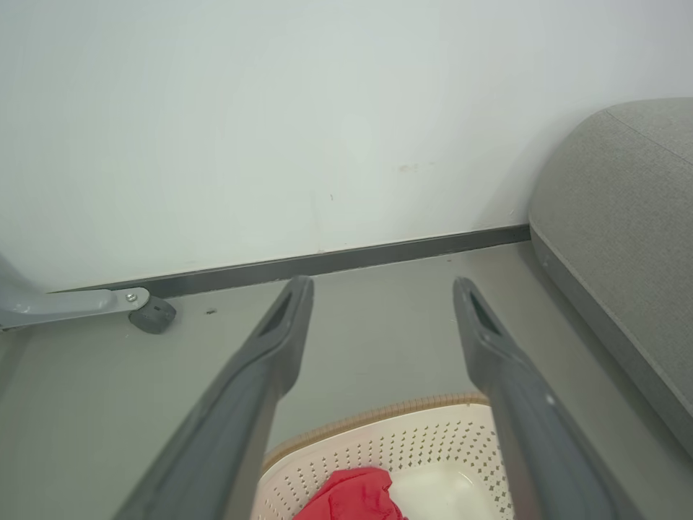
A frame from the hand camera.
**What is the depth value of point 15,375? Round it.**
55 cm

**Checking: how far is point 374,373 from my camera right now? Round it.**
55 cm

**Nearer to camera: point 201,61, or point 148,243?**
point 201,61

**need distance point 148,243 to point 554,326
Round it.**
71 cm

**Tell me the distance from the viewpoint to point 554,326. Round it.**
60 cm

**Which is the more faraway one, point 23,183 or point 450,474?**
point 23,183

